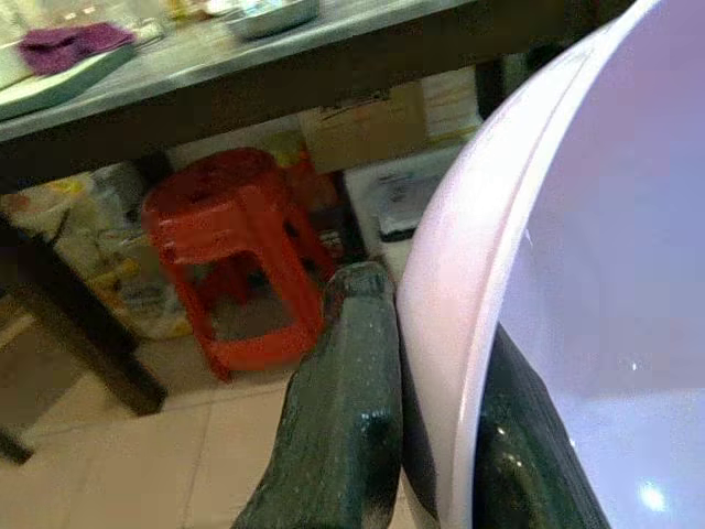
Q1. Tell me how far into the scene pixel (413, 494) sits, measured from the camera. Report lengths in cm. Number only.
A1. 6.9

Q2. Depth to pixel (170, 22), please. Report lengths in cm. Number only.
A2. 103.9

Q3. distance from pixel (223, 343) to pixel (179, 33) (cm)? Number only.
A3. 66.2

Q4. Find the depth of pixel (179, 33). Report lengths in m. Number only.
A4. 0.915

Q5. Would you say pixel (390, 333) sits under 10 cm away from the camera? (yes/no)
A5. yes

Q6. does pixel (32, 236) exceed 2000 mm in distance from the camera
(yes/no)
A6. no

